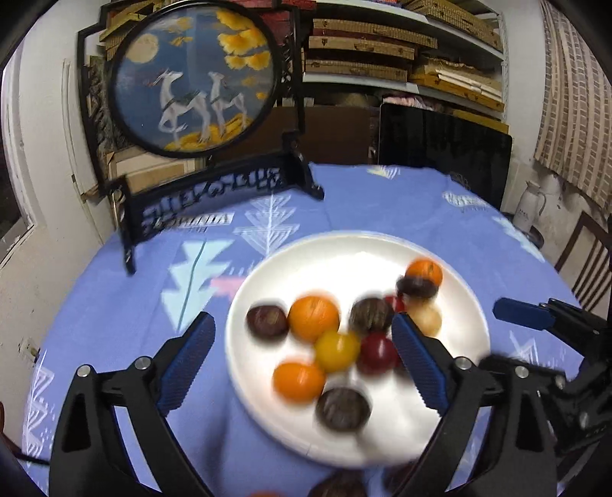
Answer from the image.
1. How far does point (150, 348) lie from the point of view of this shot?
20.1 cm.
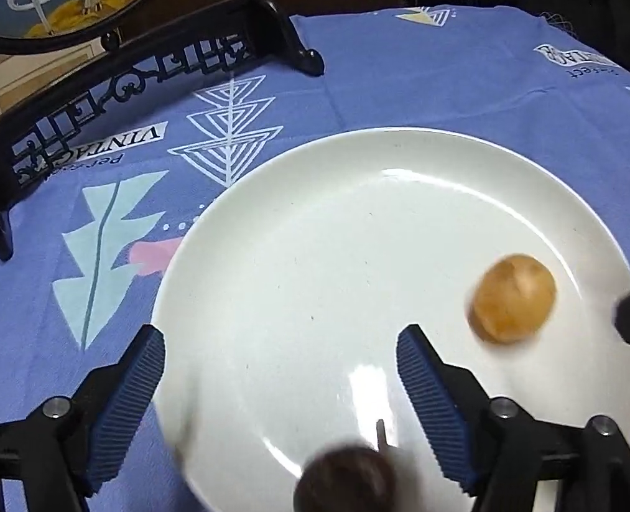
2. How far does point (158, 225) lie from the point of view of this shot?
26.3 cm.
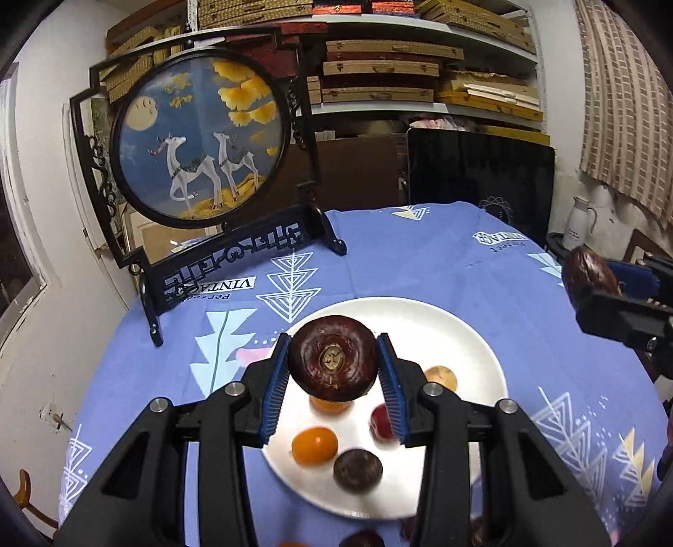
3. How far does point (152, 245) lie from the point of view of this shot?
111.0 cm.
